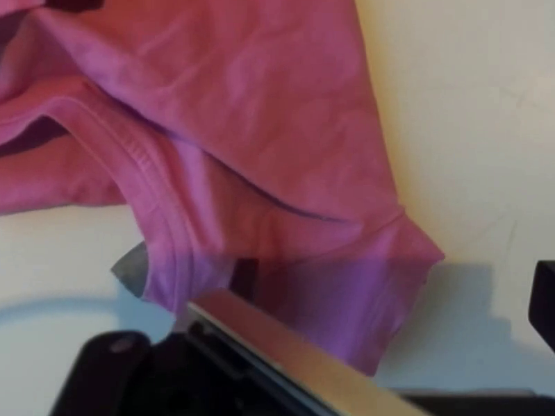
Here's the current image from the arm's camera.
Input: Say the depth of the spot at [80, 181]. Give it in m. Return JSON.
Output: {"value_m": 0.23}
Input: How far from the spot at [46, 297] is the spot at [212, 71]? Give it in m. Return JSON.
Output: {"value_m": 0.13}
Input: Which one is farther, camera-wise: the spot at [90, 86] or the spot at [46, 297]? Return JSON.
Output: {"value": "spot at [46, 297]"}
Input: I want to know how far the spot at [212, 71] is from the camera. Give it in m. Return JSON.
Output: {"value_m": 0.21}
